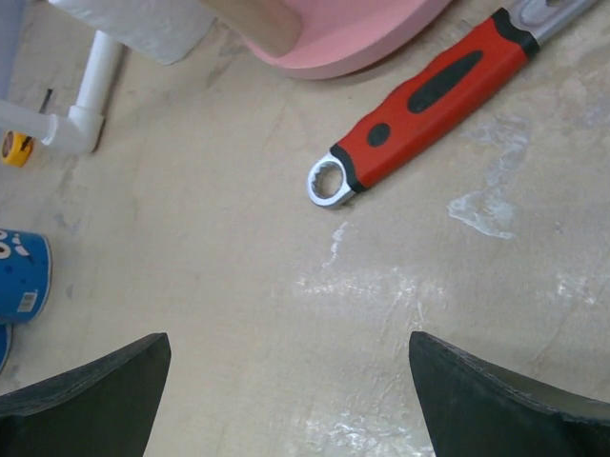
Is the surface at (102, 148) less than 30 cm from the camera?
no
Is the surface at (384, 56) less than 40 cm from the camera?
yes
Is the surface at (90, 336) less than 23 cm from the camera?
no
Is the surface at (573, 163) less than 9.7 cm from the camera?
no
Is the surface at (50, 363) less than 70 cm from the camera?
yes
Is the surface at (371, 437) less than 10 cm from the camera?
no
